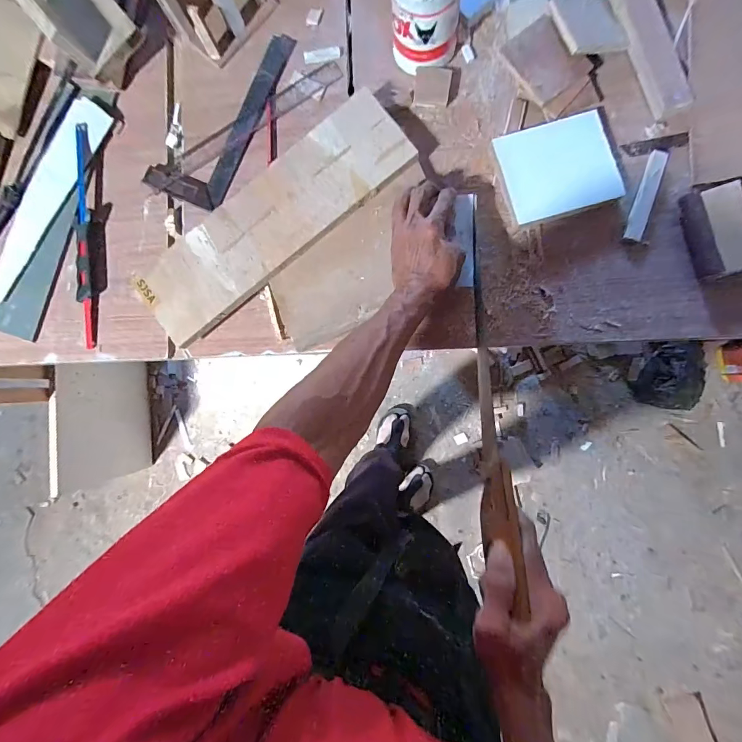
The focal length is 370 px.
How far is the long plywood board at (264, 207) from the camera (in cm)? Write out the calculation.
Edge pixels: (155, 319), (395, 121)
Actual size across the line of sight ≈ 38.8 cm
Size in the image = √((395 − 155)² + (319 − 121)²) = 311 px
Depth = focal length × actual size / size in the image = 370 × 38.8 / 311 = 46.2 cm
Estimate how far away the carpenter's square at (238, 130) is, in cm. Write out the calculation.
Edge pixels: (295, 39), (152, 188)
Actual size across the line of sight ≈ 28.1 cm
Size in the image = √((295 − 152)² + (188 − 39)²) = 207 px
Depth = focal length × actual size / size in the image = 370 × 28.1 / 207 = 50.2 cm
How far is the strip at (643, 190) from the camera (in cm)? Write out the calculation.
Edge pixels: (661, 150), (630, 242)
Actual size across the line of sight ≈ 11.5 cm
Size in the image = √((661 − 630)² + (242 − 150)²) = 97 px
Depth = focal length × actual size / size in the image = 370 × 11.5 / 97 = 43.9 cm
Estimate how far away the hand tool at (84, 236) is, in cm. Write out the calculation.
Edge pixels: (80, 123), (87, 349)
Actual size across the line of sight ≈ 31.2 cm
Size in the image = √((87 − 80)² + (349 − 123)²) = 226 px
Depth = focal length × actual size / size in the image = 370 × 31.2 / 226 = 51.1 cm
